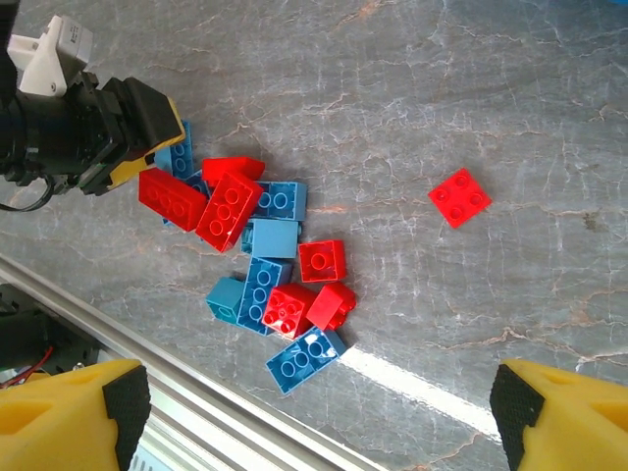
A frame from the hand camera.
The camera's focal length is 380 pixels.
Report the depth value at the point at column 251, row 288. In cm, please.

About 34.1 cm.

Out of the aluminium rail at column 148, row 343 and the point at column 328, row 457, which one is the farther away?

The aluminium rail at column 148, row 343.

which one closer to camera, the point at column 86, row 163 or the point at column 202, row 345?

The point at column 86, row 163.

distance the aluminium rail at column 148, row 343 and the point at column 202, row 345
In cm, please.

About 7.5 cm.

